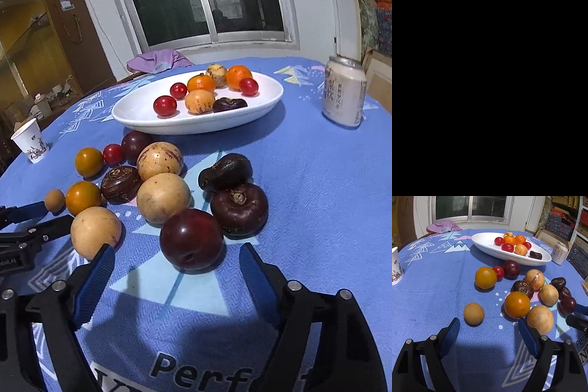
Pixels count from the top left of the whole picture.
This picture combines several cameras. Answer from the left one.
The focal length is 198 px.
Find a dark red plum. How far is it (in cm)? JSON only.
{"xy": [191, 238], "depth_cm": 11.0}
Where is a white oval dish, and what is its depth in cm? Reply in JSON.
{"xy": [144, 116], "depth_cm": 29.5}
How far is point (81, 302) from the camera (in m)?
0.07
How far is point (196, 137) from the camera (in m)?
0.23
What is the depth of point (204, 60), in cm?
111.3
